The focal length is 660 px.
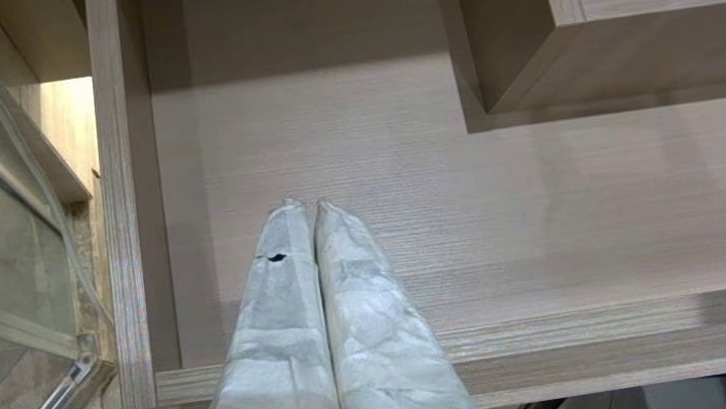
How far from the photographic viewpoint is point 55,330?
0.537 metres

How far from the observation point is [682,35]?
1.418 feet

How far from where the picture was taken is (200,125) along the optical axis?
0.457 metres

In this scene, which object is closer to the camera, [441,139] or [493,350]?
[493,350]

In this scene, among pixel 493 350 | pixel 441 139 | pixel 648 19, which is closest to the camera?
pixel 493 350

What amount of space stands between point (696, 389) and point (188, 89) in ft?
1.334

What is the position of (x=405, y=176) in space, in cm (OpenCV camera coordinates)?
(2.7, -1.8, 46.8)

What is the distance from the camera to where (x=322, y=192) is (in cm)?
45.4

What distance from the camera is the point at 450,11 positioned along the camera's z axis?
514 millimetres

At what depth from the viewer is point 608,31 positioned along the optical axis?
0.405 metres

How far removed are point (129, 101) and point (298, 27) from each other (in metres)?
0.185

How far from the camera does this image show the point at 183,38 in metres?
0.478

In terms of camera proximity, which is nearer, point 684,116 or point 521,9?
point 521,9

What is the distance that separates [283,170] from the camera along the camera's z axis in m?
0.455

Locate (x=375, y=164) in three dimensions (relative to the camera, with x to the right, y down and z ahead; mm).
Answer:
(6, -27, 467)

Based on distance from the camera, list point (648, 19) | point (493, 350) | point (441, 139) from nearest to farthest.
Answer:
point (493, 350), point (648, 19), point (441, 139)

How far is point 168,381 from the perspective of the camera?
0.948 ft

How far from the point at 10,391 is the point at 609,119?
57.2 cm

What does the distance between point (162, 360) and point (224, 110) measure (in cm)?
20.4

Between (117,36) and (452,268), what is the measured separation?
0.844ft

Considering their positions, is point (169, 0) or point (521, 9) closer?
point (521, 9)

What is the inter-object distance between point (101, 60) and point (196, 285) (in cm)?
15.7

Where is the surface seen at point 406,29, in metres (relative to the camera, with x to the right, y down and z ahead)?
(0.029, -0.128, 0.505)
